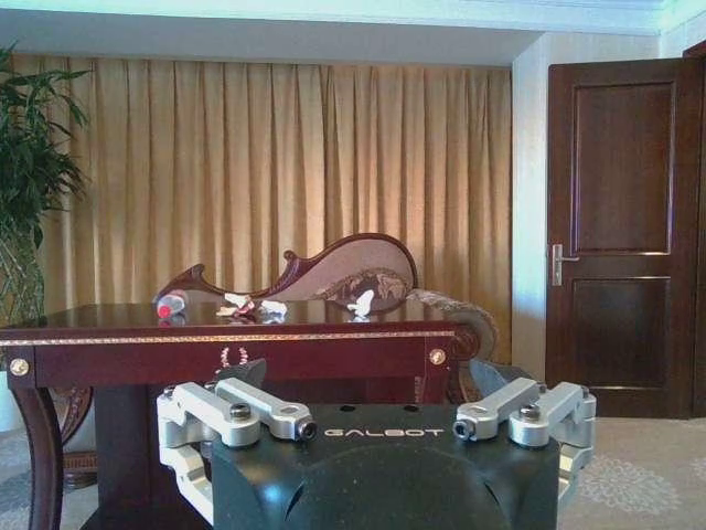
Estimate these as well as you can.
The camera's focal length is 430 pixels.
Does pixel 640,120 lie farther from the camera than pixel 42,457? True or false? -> True
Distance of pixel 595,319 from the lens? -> Around 8.0 feet
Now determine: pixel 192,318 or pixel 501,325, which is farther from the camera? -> Pixel 501,325
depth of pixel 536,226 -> Around 8.7 feet
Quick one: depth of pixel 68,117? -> Around 9.9 feet
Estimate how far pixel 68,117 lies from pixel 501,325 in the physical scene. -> Around 11.6 feet
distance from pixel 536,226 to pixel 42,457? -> Around 8.5 feet
